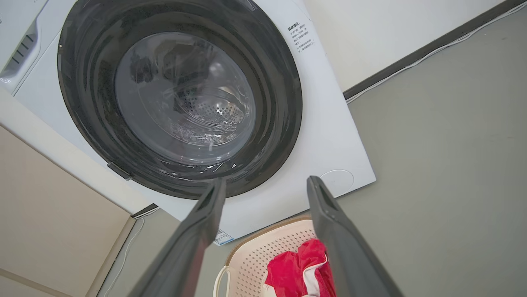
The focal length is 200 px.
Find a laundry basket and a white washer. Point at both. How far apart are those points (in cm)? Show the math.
Laundry basket: pixel (280, 238), depth ~ 52.0 cm
White washer: pixel (258, 40), depth ~ 32.7 cm
Offset in the image plane ~ 40.9 cm
Depth offset = 52.0 - 32.7 = 19.3 cm
Distance = sqrt(offset in the image plane**2 + depth offset**2) = sqrt(40.9**2 + 19.3**2) = 45.2 cm
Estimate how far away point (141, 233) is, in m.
1.173
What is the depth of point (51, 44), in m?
0.369
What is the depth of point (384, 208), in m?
0.497
